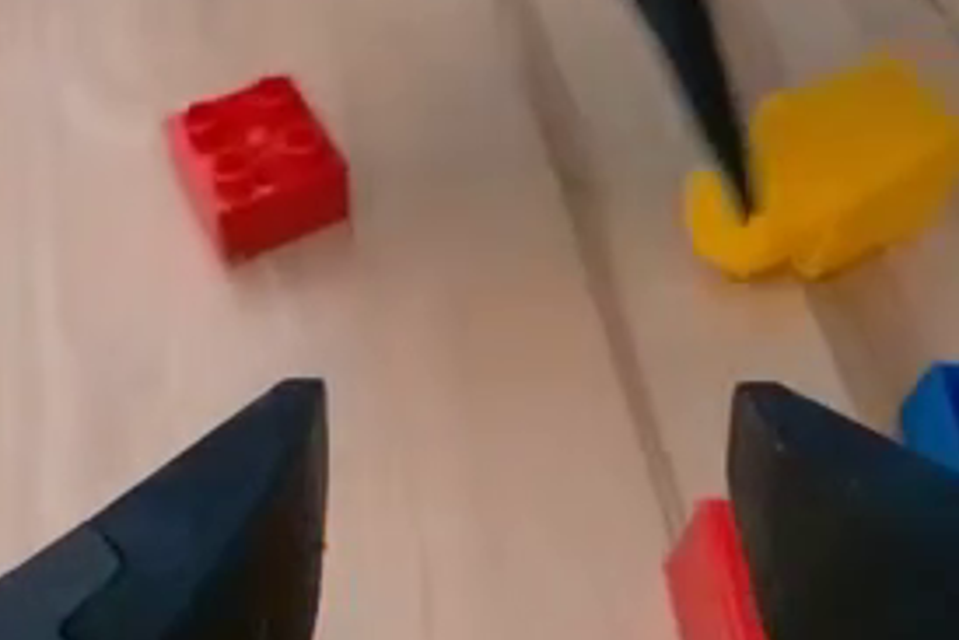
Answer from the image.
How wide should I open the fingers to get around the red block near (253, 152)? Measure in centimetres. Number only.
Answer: 3.2
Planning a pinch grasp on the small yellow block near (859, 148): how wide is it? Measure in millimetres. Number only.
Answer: 41
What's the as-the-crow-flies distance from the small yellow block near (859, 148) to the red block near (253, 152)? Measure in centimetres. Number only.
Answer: 12.9
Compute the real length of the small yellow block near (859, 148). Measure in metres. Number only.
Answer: 0.061
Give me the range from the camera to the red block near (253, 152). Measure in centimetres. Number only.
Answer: 24.8
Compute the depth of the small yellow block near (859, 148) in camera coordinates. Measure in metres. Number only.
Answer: 0.238
